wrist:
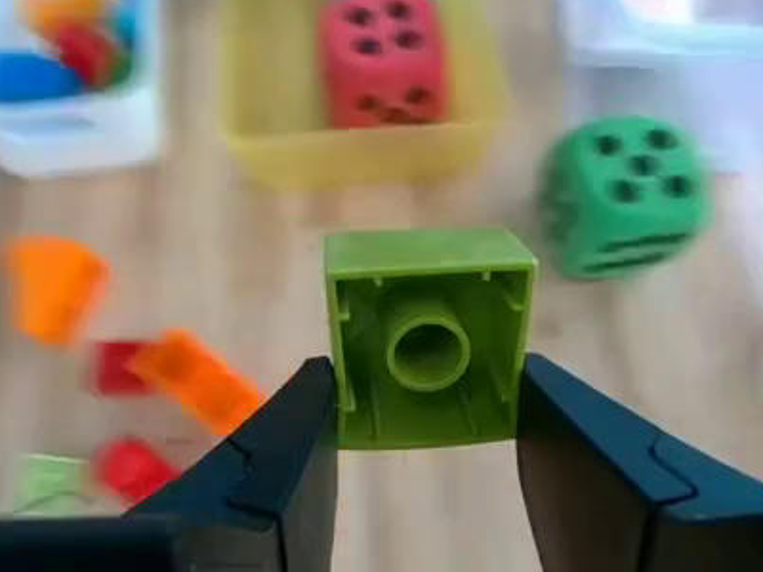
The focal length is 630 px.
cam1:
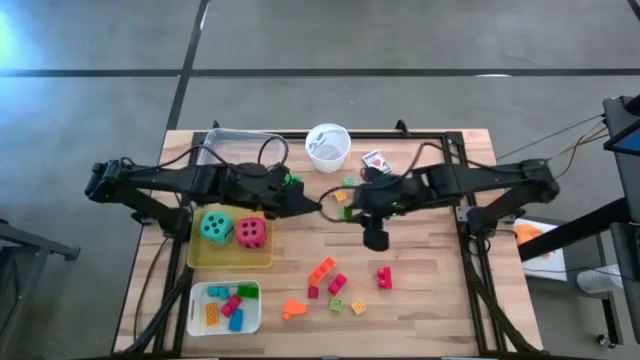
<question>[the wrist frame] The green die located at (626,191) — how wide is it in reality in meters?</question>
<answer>0.098 meters</answer>
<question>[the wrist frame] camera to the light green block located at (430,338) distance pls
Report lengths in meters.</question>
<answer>0.110 meters</answer>
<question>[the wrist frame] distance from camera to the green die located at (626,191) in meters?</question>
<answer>0.363 meters</answer>
